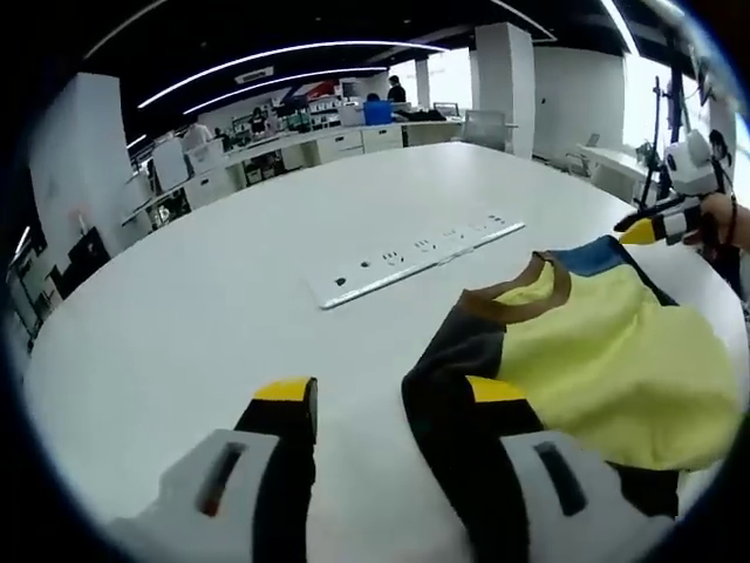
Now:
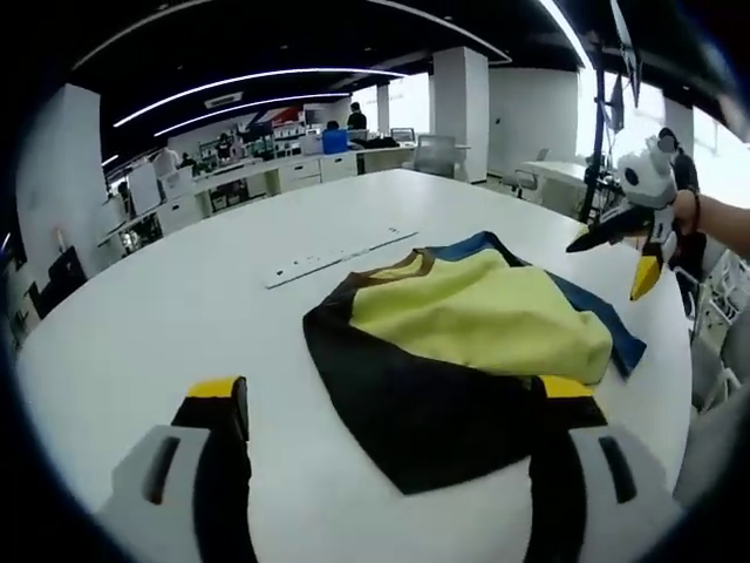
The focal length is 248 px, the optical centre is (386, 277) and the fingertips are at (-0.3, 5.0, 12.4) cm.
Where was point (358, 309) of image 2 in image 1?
[507, 371]
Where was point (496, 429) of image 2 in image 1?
out of view
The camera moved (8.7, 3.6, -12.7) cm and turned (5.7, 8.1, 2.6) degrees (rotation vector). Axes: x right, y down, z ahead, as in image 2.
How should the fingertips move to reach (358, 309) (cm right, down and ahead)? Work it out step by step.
Same point in image 1: (507, 371)
Lens distortion: too large to triangulate
Depth: about 26.3 cm
Right of the camera = (x - centre x) * depth / focal length = (358 - 386) * 26.3 / 248 = -3.0 cm
Down from the camera = (y - centre y) * depth / focal length = (309 - 277) * 26.3 / 248 = 3.4 cm
Offset = (right, down, depth) - fingertips = (-3.0, 3.4, 26.3) - (-0.3, 5.0, 12.4) = (-2.7, -1.6, 13.9) cm
Between the fingers? no
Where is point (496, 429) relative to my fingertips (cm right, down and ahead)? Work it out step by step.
Same point in image 1: out of view, so can't triangulate
Depth: about 14.8 cm
Right of the camera: about 8.3 cm
Down from the camera: about 11.5 cm
Offset = (right, down, depth) - fingertips = (8.3, 11.5, 14.8) - (-0.3, 5.0, 12.4) = (8.6, 6.5, 2.4) cm
Between the fingers? no
